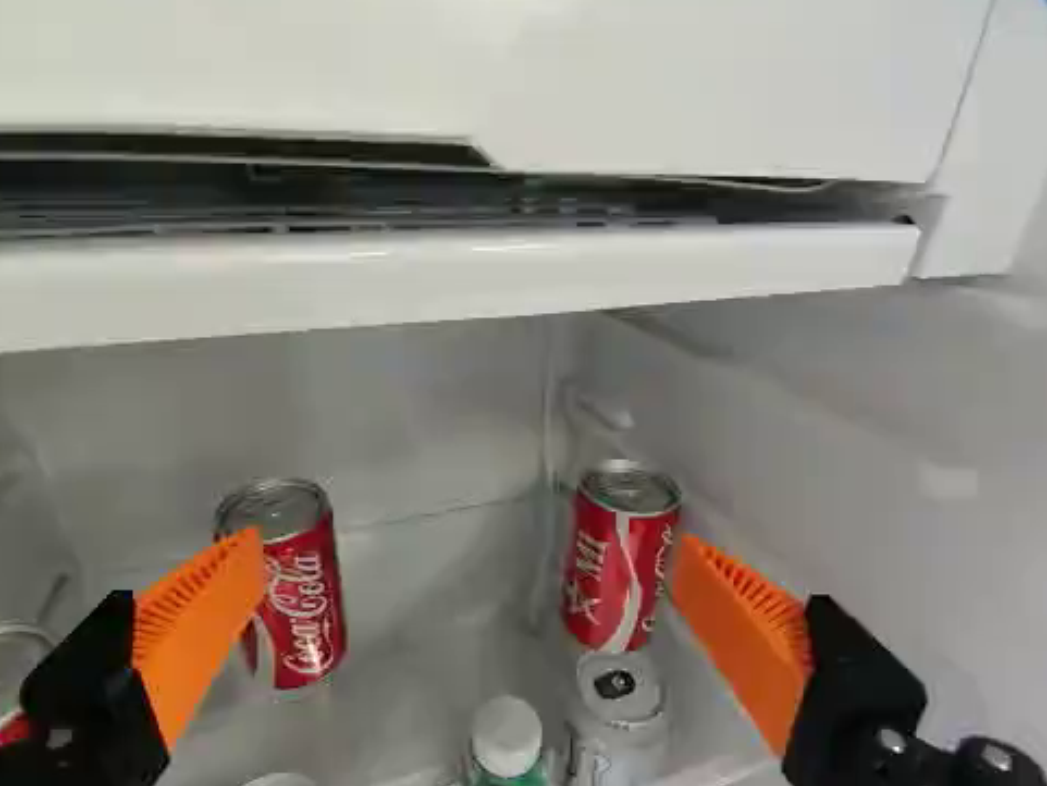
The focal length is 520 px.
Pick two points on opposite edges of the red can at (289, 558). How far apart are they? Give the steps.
True span ~ 11.3 cm
Endpoints: (260, 482), (332, 672)
Span in pixels = sqrt((332 - 260)**2 + (672 - 482)**2) = 203 px
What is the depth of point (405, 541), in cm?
44.3
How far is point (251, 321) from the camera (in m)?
0.098
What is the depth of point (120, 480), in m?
0.356
